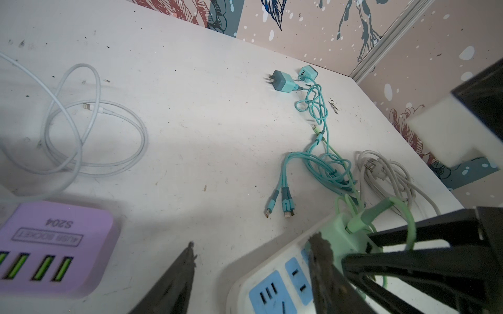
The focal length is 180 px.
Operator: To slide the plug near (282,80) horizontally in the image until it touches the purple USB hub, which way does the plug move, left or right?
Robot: left
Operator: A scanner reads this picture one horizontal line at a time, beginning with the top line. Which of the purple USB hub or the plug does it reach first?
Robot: the plug
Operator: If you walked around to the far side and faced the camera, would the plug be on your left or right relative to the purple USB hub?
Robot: left
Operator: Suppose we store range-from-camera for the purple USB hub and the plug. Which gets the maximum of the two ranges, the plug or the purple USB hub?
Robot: the plug
